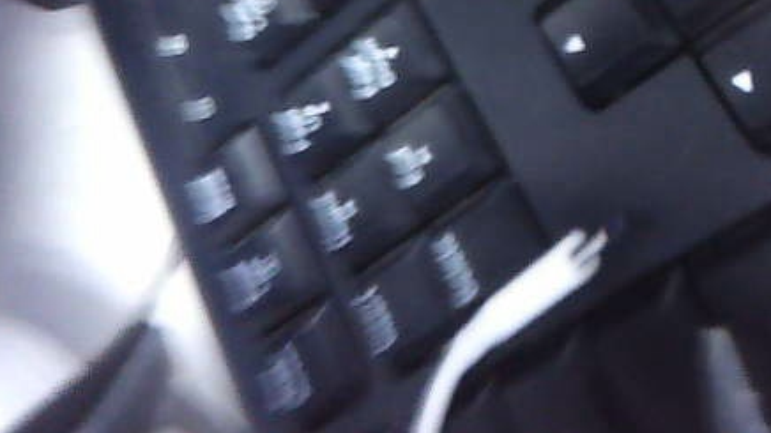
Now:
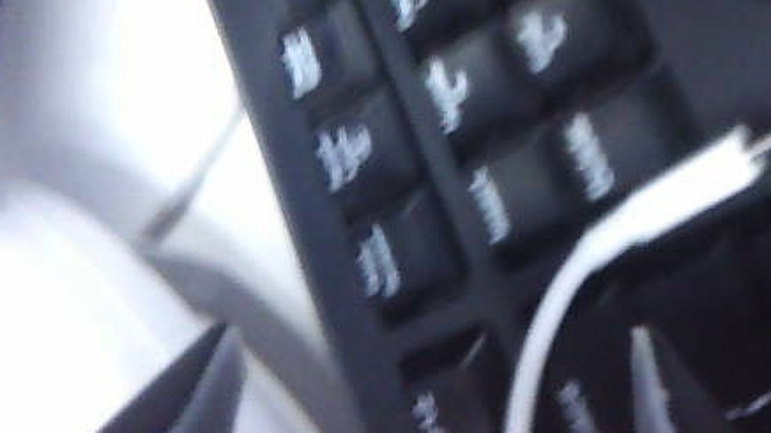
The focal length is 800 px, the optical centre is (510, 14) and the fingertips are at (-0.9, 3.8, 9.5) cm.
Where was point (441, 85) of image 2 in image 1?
[333, 204]
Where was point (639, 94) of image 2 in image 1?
[494, 206]
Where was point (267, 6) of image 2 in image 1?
[189, 141]
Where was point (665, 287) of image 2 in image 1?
[529, 388]
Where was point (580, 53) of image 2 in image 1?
[445, 171]
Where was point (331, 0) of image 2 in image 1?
[240, 134]
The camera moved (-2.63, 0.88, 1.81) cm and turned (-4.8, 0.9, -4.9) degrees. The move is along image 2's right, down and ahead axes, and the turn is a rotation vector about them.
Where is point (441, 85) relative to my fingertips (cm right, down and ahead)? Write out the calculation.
Same point in image 1: (333, 204)
Lens distortion: small
Without the rotation = (333, 204) rotated by (4.8, -0.9, 4.9) degrees = (310, 119)
Shift in x = 310 - 441 = -131 px
Pixels from centre = 310 - 510 = -200 px
Depth = (focal length · move right - pixels from centre · move ahead) / shift = (800 · (-2.63) - (-200) · 1.81) / (-131) = (-2104 - (-362)) / (-131) = -1742 / (-131) = 13.3 cm
Right of the camera = (x - centre x) · depth / focal length = (441 - 510) · 13.3 / 800 = -1.1 cm
Down from the camera = (y - centre y) · depth / focal length = (85 - 14) · 13.3 / 800 = 1.2 cm
Offset = (right, down, depth) - fingertips = (-1.1, 1.2, 13.3) - (-0.9, 3.8, 9.5) = (-0.2, -2.6, 3.8) cm
Between the fingers? no
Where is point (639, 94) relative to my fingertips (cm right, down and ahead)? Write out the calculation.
Same point in image 1: (494, 206)
Lens distortion: small
Without the rotation = (494, 206) rotated by (4.8, -0.9, 4.9) degrees = (469, 134)
Shift in x = 469 - 639 = -170 px
Pixels from centre = 469 - 510 = -41 px
Depth = (focal length · move right - pixels from centre · move ahead) / shift = (800 · (-2.63) - (-41) · 1.81) / (-170) = (-2104 - (-74.21)) / (-170) = -2029.79 / (-170) = 11.9 cm
Right of the camera = (x - centre x) · depth / focal length = (639 - 510) · 11.9 / 800 = 1.9 cm
Down from the camera = (y - centre y) · depth / focal length = (94 - 14) · 11.9 / 800 = 1.2 cm
Offset = (right, down, depth) - fingertips = (1.9, 1.2, 11.9) - (-0.9, 3.8, 9.5) = (2.8, -2.6, 2.4) cm
Between the fingers? no
